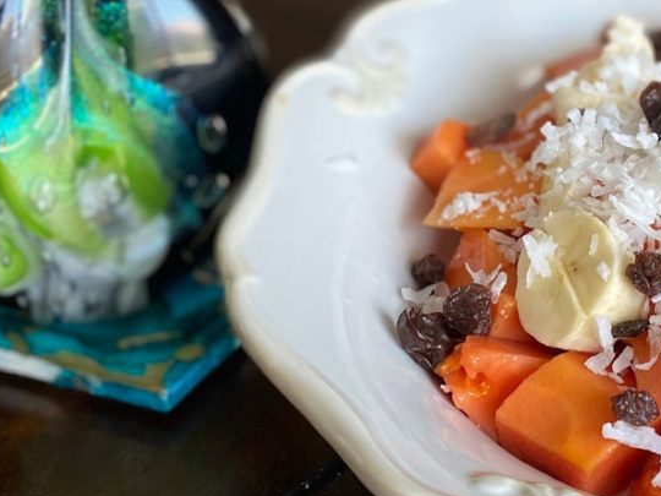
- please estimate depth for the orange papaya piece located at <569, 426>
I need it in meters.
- 0.432 m
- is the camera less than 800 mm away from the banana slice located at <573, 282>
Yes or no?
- yes
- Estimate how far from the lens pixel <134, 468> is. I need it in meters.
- 0.456 m
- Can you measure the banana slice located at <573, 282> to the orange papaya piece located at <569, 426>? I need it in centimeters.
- 3.6 cm
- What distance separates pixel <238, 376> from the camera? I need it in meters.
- 0.489 m
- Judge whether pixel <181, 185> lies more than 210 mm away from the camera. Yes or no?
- yes
